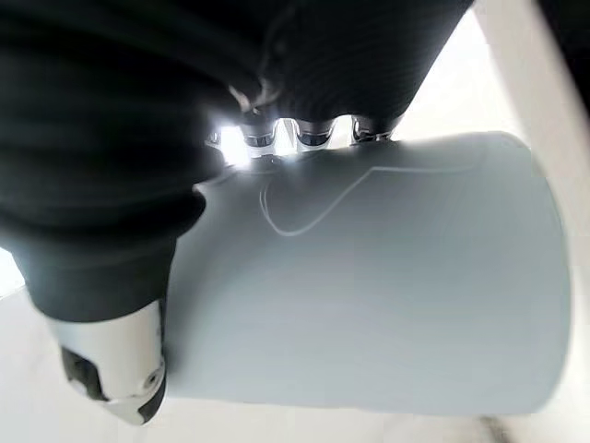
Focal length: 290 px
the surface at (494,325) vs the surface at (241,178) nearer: The surface at (494,325).
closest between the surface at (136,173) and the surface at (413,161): The surface at (136,173).
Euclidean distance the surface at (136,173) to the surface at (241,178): 5.1 centimeters.
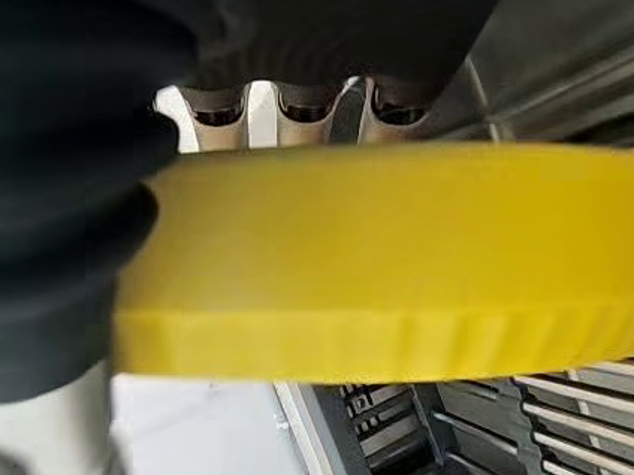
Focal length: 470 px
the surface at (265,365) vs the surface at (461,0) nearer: The surface at (461,0).
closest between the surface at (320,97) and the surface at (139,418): The surface at (320,97).
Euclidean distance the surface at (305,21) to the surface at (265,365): 6.8 centimeters.
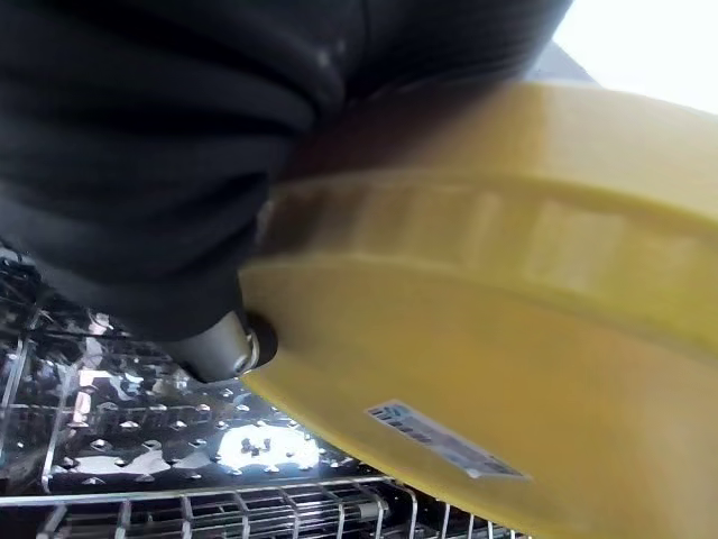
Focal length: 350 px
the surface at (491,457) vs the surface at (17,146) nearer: The surface at (17,146).
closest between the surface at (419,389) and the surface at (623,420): The surface at (623,420).
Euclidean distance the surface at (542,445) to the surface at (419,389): 5.8 centimeters.
